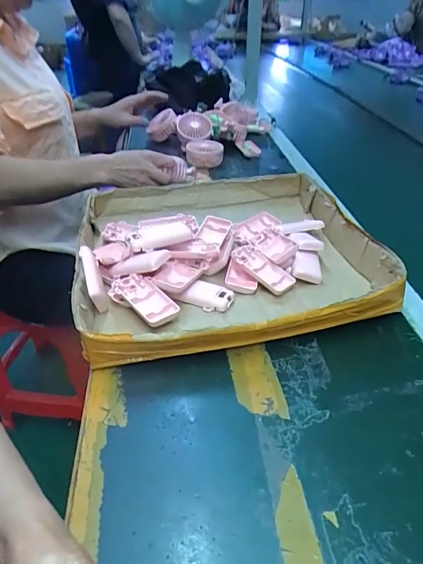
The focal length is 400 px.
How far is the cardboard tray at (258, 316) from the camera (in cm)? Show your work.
Endpoints: (73, 314), (403, 262)
Real span: about 49.9 cm
Apparent span = sqrt((403 - 73)^2 + (314 - 262)^2) = 334 px
Distance = focal length * real span / apparent span = 400 * 49.9 / 334 = 59.8 cm
